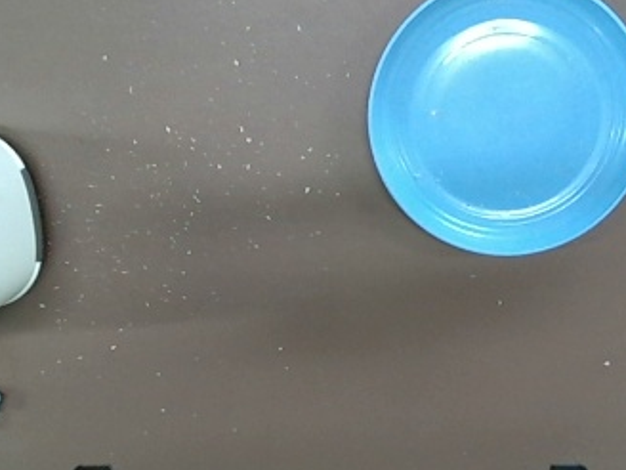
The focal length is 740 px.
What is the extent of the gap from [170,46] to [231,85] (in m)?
0.051

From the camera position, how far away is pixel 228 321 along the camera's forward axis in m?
0.586

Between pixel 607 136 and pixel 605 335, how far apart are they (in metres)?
0.158

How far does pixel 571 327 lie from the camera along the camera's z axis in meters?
0.562

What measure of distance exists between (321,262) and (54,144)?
21.7 centimetres

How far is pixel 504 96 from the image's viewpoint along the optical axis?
1.696ft

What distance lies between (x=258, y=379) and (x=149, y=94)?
234mm

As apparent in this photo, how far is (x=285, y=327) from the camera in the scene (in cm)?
58.3

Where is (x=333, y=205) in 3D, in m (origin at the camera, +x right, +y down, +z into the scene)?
(0.016, -0.022, 0.556)

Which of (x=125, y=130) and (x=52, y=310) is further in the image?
(x=52, y=310)

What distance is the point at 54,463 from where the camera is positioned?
0.630 metres

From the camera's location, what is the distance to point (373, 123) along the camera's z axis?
0.514 metres

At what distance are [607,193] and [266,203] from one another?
25.0 cm

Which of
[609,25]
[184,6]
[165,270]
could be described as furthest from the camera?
[165,270]

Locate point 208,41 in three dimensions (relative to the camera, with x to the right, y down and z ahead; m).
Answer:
(-0.074, -0.139, 0.534)

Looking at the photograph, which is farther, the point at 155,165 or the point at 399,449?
the point at 399,449

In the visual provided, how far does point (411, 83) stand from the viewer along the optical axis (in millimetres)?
517

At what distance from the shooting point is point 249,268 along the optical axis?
57.4 cm

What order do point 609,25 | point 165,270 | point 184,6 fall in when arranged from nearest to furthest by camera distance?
point 609,25
point 184,6
point 165,270

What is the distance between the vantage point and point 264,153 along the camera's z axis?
551mm

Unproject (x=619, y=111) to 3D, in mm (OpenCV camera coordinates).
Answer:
(217, -87, 503)

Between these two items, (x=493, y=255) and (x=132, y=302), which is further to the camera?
(x=132, y=302)

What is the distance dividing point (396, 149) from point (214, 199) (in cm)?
14.2
